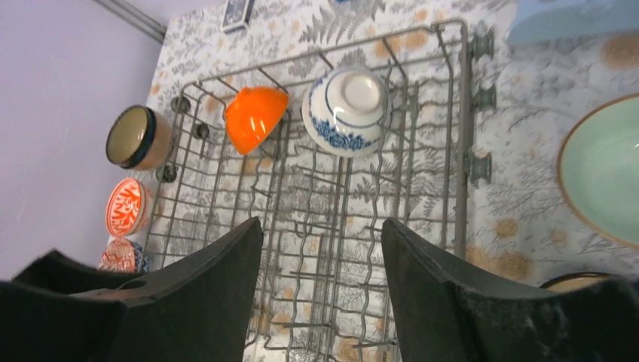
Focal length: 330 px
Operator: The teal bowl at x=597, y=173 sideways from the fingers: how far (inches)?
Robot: right by 10.3 in
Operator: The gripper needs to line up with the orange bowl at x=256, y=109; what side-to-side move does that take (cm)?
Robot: left by 9.2 cm
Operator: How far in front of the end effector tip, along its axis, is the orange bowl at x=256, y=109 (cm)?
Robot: approx. 29.1 cm
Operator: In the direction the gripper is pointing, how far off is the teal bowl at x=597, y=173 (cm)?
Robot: approx. 12.3 cm
